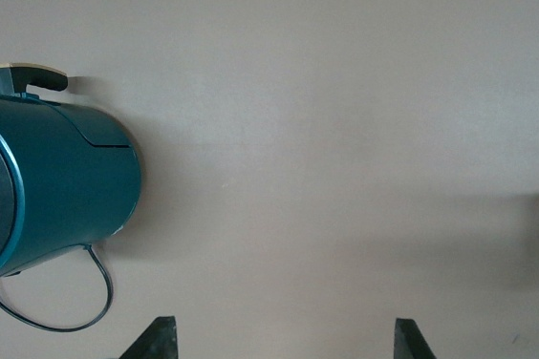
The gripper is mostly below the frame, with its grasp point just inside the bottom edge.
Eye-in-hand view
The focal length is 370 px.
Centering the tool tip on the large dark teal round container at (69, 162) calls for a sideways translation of 28.7 cm to the left.
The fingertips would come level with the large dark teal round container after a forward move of 29.9 cm.
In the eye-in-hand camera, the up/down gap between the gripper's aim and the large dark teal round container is 8.6 cm up.
